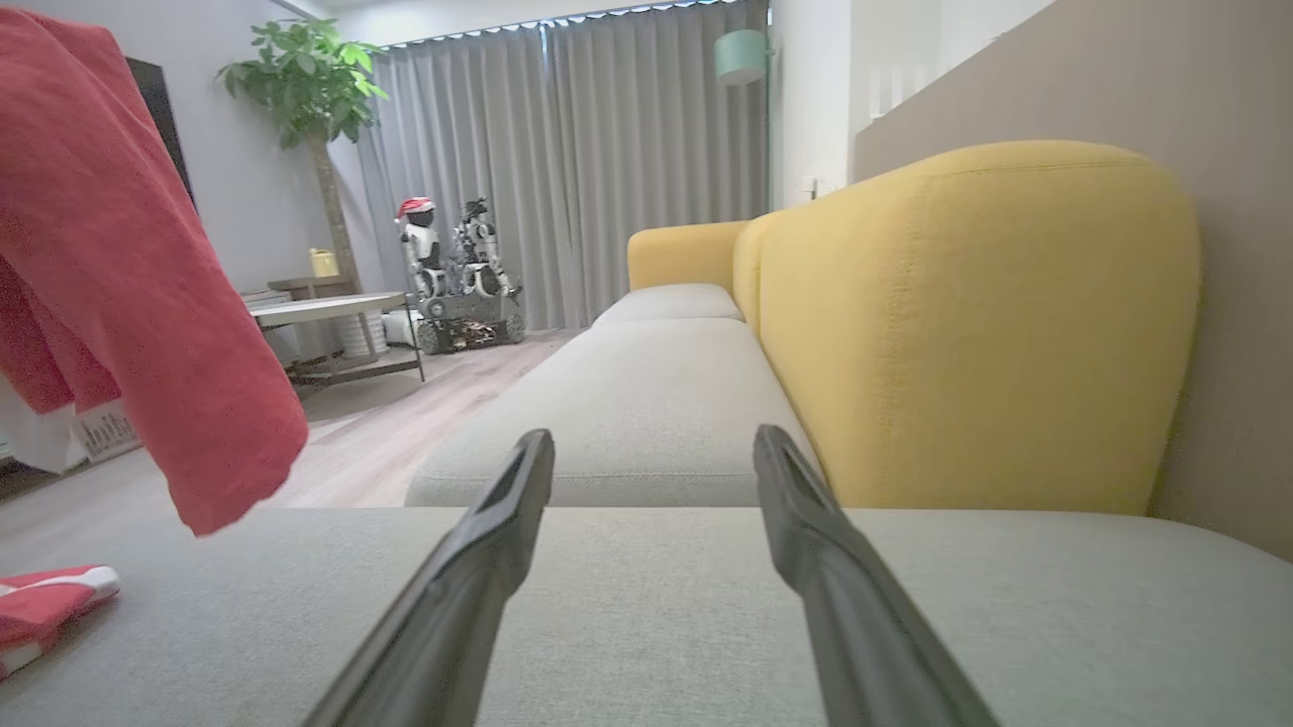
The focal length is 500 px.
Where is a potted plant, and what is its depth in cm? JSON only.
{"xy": [302, 80], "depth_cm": 265.7}
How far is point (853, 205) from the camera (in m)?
0.636
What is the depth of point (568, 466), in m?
0.630
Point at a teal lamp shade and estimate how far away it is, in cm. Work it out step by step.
Position in the image: (741, 57)
Opposite edges: (714, 58), (768, 58)
Apparent size = 768 - 714 = 54 px
Real size ≈ 29.8 cm
Distance from the camera = focal length * real size / apparent size = 500 * 29.8 / 54 = 275.9 cm
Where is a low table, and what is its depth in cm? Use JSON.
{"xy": [323, 305], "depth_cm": 194.7}
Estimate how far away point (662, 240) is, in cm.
281.6
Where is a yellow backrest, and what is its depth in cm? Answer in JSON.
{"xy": [969, 323], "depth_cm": 46.1}
